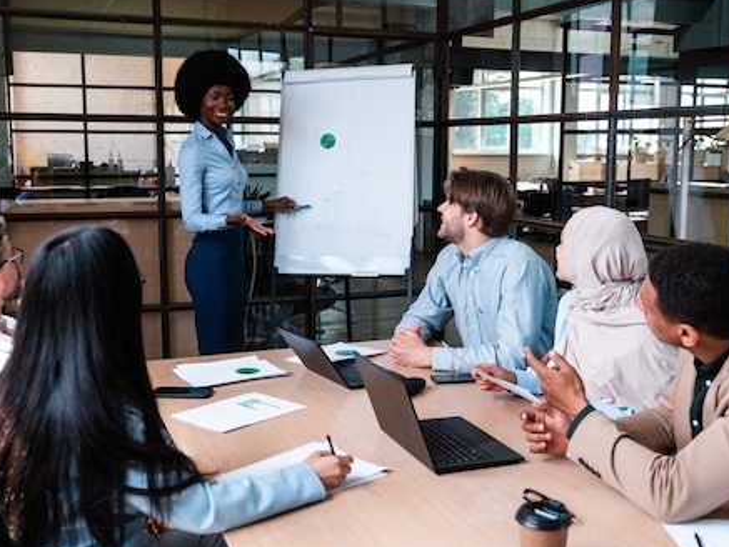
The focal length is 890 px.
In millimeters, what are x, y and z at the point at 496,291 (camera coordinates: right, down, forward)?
(406, 54, 2718)

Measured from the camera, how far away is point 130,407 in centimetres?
146

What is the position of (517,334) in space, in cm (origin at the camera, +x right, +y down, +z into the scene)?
(45, 18, 257)

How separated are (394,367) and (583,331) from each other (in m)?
0.56

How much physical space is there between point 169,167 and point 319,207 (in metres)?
0.80

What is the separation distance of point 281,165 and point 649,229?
192 centimetres

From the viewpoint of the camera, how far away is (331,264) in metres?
4.40

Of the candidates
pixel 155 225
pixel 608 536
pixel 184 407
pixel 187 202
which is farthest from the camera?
pixel 155 225

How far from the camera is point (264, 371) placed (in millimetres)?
2564

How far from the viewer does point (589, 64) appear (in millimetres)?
3654

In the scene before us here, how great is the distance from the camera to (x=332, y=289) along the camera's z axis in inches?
192

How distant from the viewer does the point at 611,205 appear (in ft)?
11.3

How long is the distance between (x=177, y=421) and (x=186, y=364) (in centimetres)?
57

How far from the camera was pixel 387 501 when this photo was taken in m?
1.61

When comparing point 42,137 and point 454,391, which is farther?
point 42,137

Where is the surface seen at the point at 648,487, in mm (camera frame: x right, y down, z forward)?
(484, 366, 1494)

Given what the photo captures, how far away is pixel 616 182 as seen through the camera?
344 cm

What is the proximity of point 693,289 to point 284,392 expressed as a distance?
116 centimetres

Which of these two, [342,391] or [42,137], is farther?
[42,137]

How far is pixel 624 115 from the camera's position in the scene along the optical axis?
3423 mm

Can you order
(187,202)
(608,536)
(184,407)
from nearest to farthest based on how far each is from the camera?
(608,536) → (184,407) → (187,202)

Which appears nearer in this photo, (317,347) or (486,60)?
(317,347)

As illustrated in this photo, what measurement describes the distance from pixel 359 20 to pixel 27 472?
148 inches
